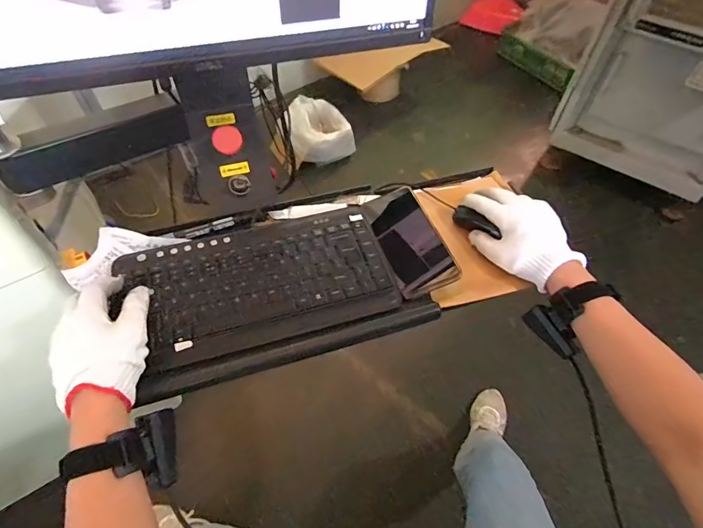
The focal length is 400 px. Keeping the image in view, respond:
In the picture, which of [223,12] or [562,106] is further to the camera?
[562,106]

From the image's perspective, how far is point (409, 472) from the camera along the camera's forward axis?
114.9cm

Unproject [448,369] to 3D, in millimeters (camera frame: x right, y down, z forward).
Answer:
(319, 346, 1318)

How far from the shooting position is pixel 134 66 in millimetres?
426

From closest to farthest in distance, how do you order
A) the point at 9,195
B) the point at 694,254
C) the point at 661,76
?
the point at 9,195, the point at 661,76, the point at 694,254

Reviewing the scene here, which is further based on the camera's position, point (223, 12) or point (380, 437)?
point (380, 437)

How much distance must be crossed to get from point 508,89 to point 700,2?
985 mm

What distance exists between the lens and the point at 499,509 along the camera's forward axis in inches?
24.55

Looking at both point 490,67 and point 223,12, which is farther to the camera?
point 490,67

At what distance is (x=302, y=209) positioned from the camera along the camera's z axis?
22.13 inches

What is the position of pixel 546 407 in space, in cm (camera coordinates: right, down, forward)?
(58.1, 43.0, 119.8)

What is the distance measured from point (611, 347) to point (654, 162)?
5.239ft

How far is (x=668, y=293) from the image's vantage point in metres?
1.775

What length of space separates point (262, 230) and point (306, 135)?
1371 mm

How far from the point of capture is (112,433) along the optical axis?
0.341 meters

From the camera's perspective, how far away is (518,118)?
202.6 cm

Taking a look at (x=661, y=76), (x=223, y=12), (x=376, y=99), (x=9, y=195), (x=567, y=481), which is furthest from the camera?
(x=376, y=99)

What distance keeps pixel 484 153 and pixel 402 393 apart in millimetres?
1323

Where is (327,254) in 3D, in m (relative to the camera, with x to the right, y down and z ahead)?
(-0.030, -0.012, 0.498)

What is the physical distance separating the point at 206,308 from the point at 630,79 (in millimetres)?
1680

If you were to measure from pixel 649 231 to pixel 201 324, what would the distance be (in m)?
1.891

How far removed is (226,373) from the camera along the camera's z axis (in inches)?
16.29

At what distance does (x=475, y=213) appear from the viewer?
550 mm
